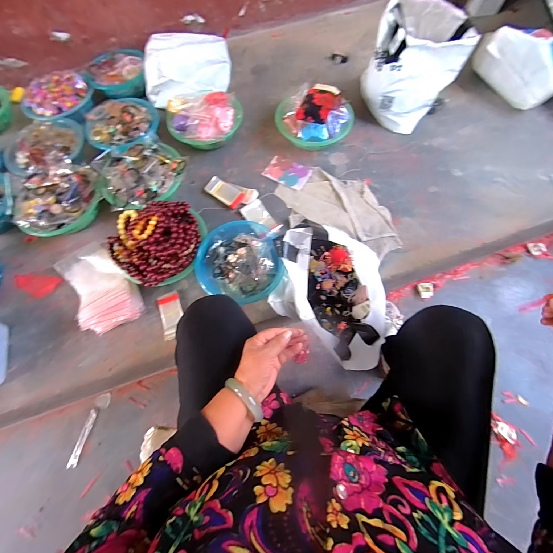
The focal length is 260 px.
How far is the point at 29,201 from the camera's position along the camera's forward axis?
70.4 cm

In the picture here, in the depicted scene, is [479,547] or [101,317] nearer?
[479,547]

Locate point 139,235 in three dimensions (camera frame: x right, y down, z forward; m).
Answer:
(-0.324, -0.096, 0.620)

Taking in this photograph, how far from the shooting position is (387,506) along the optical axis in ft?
0.721

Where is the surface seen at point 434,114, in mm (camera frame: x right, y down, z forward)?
(568, -583, 944)

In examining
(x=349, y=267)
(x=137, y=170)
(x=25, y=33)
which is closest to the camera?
(x=349, y=267)

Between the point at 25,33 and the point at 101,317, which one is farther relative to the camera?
the point at 25,33

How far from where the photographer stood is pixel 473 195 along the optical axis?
81.6cm

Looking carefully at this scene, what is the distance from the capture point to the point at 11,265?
0.795 meters

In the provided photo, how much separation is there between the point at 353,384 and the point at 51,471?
3.029ft

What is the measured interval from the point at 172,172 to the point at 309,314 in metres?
0.605

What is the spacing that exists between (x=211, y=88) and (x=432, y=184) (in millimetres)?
801

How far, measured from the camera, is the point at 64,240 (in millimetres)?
797

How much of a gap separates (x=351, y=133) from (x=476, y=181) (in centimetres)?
43.4

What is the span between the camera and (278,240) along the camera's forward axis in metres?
0.517

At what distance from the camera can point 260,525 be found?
0.208 metres

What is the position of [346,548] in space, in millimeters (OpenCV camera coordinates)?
(49, 193, 186)

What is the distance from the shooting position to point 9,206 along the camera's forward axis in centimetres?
73.6

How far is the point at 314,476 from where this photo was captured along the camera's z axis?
9.64 inches

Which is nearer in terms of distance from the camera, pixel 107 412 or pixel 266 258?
pixel 266 258

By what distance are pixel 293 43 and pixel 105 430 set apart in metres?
1.597

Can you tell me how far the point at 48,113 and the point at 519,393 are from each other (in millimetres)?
1762

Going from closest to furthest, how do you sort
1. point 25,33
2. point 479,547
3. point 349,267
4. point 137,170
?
point 479,547 < point 349,267 < point 137,170 < point 25,33
